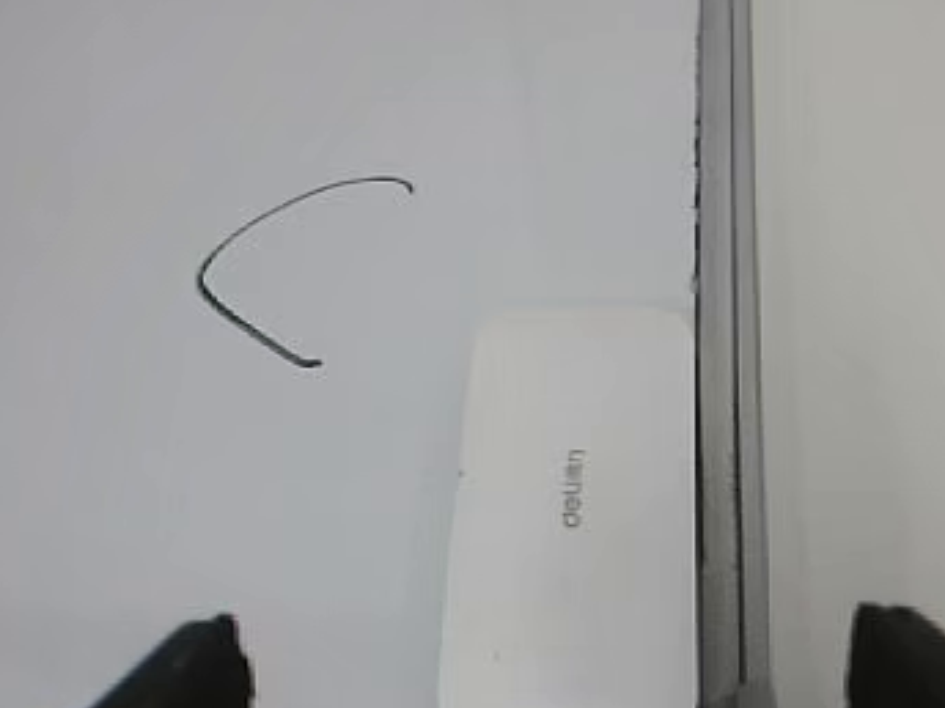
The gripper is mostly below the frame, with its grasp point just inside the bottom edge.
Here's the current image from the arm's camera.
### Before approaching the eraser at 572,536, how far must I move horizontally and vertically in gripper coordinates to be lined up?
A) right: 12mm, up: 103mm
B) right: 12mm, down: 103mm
B) right: 12mm, down: 103mm

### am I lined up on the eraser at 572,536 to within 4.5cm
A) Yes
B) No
B) No

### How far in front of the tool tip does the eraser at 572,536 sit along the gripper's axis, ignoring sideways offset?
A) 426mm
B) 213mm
B) 213mm

